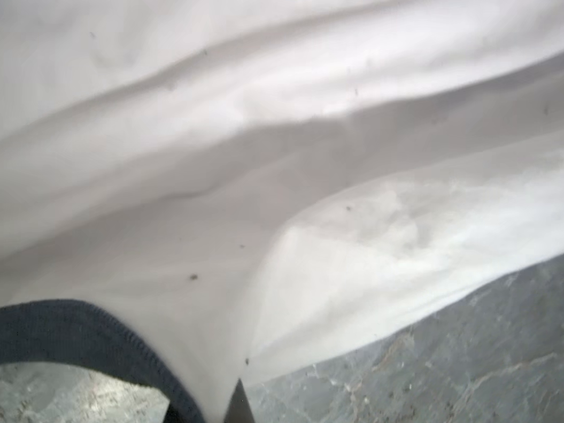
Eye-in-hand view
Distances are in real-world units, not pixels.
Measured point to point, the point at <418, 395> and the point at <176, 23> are 7.5 in apart.
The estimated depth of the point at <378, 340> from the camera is 7.0 in.
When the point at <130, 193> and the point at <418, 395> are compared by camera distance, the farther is the point at <418, 395>.
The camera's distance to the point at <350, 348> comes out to 6.9 in.
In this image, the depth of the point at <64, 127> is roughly 4.6 in.
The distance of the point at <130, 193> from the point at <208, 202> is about 1.2 in.
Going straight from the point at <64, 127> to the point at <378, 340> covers 6.3 in.
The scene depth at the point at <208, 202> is 5.5 in.
